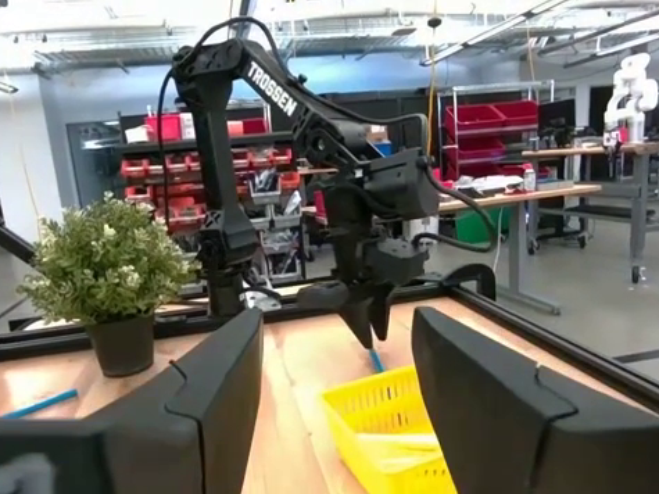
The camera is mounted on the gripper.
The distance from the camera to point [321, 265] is 3.59 m.
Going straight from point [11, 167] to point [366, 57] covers 4.04 m.
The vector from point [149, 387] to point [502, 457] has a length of 0.05 m.
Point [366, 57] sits 5.01 m from the camera.
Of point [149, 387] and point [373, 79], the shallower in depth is point [149, 387].
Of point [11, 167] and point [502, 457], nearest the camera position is point [502, 457].
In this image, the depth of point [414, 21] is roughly 4.89 m.
